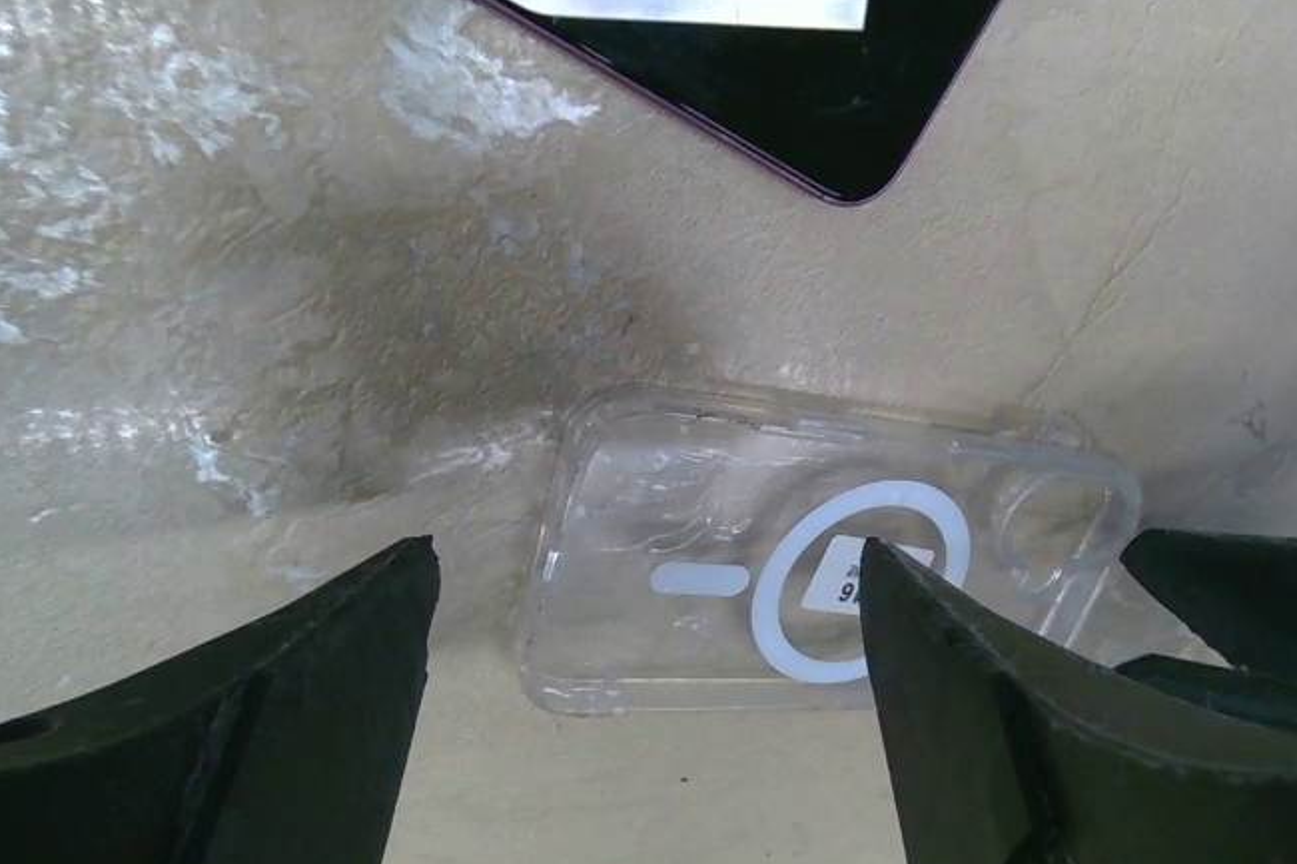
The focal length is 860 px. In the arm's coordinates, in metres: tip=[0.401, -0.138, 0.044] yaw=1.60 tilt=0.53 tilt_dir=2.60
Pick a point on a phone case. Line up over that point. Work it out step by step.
Phone case: pixel (833, 547)
Going straight down, the gripper lands at: (606, 475)
Gap right in the image ≈ 0.051 m
Gap up in the image ≈ -0.025 m
Image right, in the arm's axes = (cos(yaw), sin(yaw)) = (cos(1.60), sin(1.60)) = (-0.029, 1.000)
Image up, in the arm's axes = (-sin(yaw), cos(yaw)) = (-1.000, -0.029)
Move = gap right × image right + gap up × image up = 0.051 × (-0.029, 1.000) + (-0.025) × (-1.000, -0.029) = (0.024, 0.052) m
Target = tip + move = (0.401, -0.138) + (0.024, 0.052) = (0.425, -0.086) m
Length of the move = √(0.024² + 0.052²) = 0.057 m
Lined up already (within 0.02 m)? 0.057 ≥ 0.02, so no
